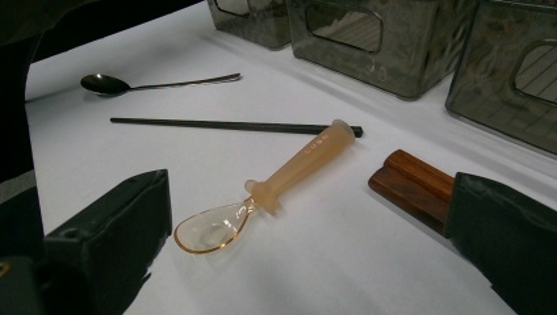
In camera coordinates, pixel (464, 51) has a depth of 17.6cm.
Measured from the camera, pixel (87, 62) is 41.7cm away.
The distance from the camera to pixel (210, 261) is 15.7cm.
The vector from pixel (352, 281) to pixel (373, 227) has a length of 3.2cm.
Pixel (432, 172) has a depth from the camera of 15.8cm.
From the lens, pixel (435, 200) is about 14.8cm away.
The range from the camera to pixel (352, 281) is 13.6cm.
From the lens, pixel (373, 227) is about 15.3cm away.
